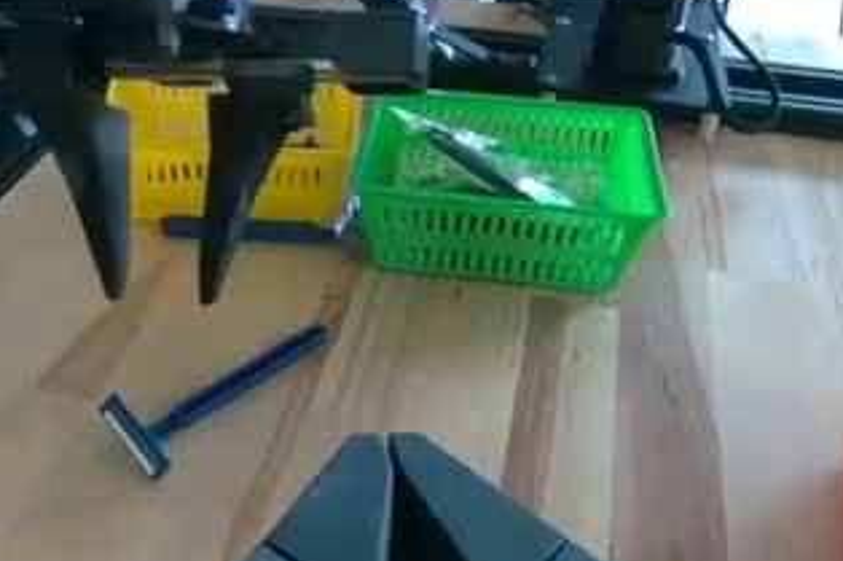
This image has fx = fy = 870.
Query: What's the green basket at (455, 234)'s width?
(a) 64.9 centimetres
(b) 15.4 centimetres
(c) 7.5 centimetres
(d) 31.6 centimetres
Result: (b) 15.4 centimetres
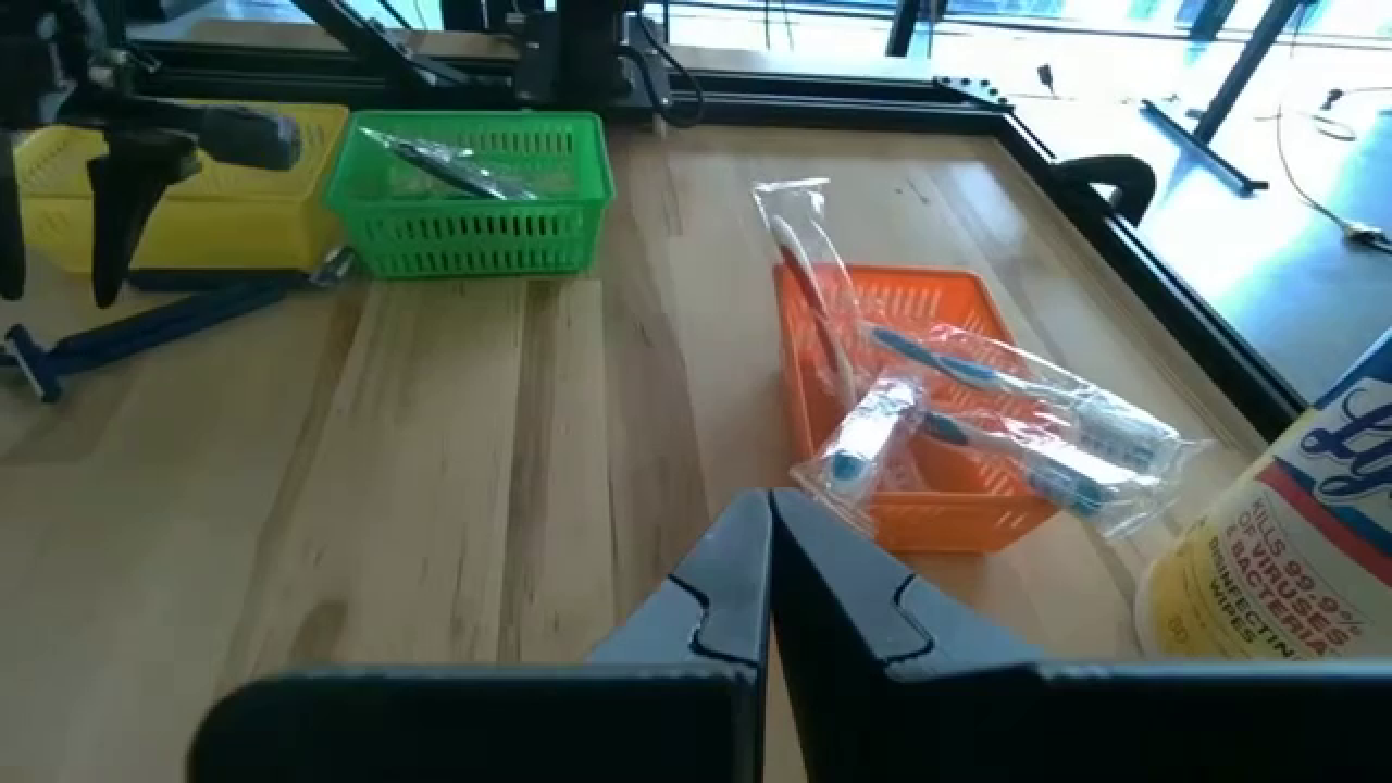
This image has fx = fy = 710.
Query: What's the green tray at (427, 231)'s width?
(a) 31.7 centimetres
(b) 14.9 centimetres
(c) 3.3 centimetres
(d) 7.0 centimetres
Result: (b) 14.9 centimetres
